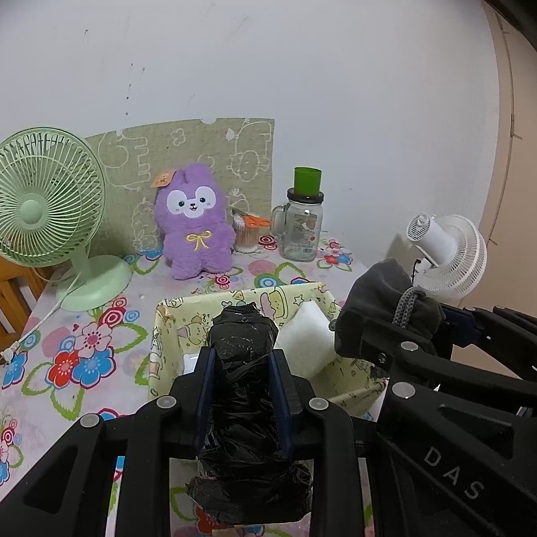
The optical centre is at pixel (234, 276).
1. Suppose the camera sits at the origin with axes x right, y down, z forward. Where, in cm, is the purple plush toy?
[-8.8, -14.0, 42.9]
